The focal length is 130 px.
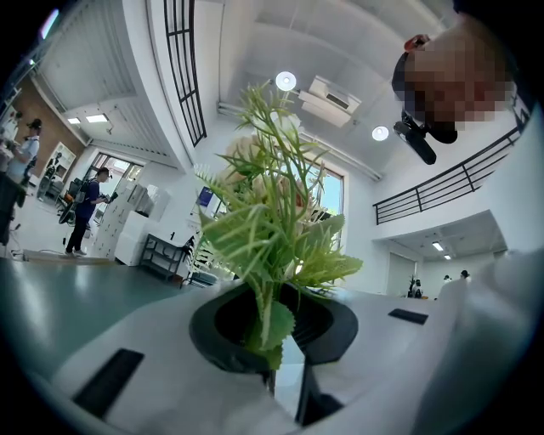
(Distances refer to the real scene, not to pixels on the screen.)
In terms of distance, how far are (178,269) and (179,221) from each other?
1.072 metres

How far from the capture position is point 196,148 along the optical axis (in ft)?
10.302

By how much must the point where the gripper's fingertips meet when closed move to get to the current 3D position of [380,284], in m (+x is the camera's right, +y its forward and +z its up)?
(3.810, 3.340, -2.272)

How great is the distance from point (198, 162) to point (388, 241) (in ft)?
22.932

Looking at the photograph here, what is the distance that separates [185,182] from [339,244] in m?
4.539

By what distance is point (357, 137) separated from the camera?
395.2 cm

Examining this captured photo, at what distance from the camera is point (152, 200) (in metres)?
2.280

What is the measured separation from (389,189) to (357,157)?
1836mm

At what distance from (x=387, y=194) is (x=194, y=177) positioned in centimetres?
635.6

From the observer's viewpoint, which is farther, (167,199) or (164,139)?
(167,199)

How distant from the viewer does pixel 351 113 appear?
290.1cm

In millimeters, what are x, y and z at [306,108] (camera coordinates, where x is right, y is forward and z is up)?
(1091, 3225, 3365)

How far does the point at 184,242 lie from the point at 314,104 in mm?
5036

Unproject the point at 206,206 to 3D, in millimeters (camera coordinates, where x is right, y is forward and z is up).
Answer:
(-1480, 2837, 252)

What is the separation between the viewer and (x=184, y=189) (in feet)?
9.215

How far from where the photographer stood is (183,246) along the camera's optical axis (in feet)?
7.648

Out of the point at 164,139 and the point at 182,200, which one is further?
the point at 182,200

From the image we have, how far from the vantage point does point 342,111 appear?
2916 millimetres

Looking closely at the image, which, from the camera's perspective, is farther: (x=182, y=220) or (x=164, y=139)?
(x=182, y=220)

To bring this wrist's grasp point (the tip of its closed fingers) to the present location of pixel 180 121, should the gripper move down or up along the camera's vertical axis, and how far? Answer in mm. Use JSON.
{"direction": "up", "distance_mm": 1857}

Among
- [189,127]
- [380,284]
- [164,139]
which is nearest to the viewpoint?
[164,139]

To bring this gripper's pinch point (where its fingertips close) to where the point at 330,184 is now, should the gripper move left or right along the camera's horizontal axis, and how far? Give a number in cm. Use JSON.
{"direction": "right", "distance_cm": 210.8}

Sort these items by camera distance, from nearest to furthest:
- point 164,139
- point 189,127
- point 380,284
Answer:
point 164,139 → point 189,127 → point 380,284

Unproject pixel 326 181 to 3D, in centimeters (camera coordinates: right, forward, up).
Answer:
(199.1, 433.3, 129.7)

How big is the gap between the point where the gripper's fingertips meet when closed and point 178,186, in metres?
3.630

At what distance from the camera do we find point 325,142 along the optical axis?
12.632ft

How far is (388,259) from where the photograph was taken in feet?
12.440
